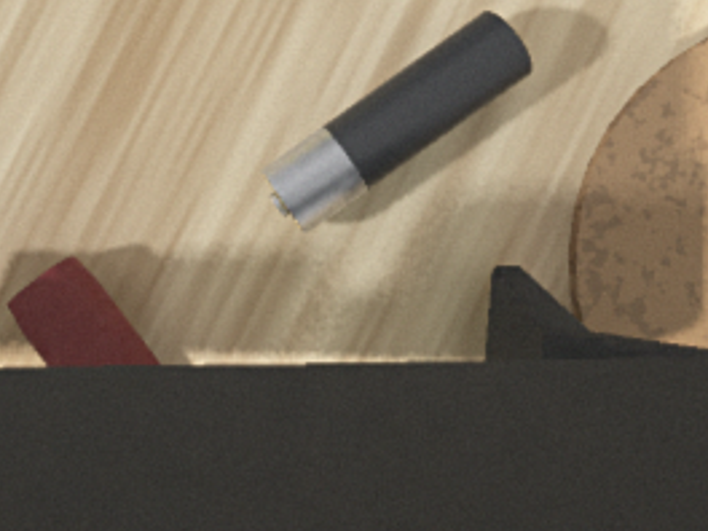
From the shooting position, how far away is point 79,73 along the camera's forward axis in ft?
0.438

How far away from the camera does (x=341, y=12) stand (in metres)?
0.136

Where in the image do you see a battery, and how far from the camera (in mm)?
(398, 119), 124 mm

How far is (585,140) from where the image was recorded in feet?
0.465

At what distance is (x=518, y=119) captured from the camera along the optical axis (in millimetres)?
140

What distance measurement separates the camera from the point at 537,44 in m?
0.140

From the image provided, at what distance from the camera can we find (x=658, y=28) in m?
0.141
